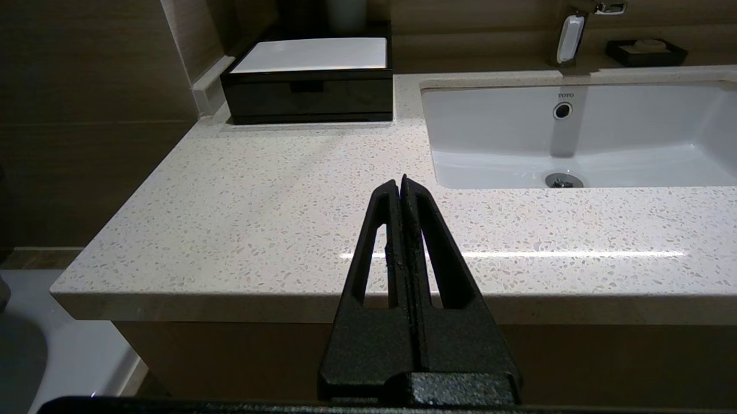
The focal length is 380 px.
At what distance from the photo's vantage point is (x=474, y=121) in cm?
62.9

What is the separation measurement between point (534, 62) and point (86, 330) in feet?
2.715

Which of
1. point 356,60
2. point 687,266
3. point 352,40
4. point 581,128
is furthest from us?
point 581,128

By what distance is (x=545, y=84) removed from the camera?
59.1cm

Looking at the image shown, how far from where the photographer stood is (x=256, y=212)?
0.358 meters

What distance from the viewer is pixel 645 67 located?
60.0cm

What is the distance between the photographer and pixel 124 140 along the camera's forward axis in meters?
0.549

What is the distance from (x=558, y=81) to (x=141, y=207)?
60.5cm

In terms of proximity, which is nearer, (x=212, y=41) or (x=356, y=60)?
(x=356, y=60)

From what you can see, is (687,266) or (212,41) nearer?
(687,266)

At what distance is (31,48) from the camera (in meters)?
0.470

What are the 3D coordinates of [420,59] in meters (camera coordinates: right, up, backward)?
(0.094, 0.273, -0.664)

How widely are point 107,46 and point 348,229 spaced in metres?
0.400

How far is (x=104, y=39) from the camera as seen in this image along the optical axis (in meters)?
0.458

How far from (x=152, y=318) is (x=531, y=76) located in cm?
60.7

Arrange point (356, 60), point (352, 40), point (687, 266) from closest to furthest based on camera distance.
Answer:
point (687, 266) < point (356, 60) < point (352, 40)

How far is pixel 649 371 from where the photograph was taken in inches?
13.52

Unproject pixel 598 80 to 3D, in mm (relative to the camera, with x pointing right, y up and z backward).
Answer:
(363, 208, -585)

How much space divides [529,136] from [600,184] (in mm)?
137

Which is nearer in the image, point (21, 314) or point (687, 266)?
point (687, 266)

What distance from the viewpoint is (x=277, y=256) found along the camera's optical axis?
0.311 metres

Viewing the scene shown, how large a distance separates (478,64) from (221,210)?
1.624 ft

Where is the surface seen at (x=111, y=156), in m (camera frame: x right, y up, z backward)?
(-0.390, 0.086, -0.568)
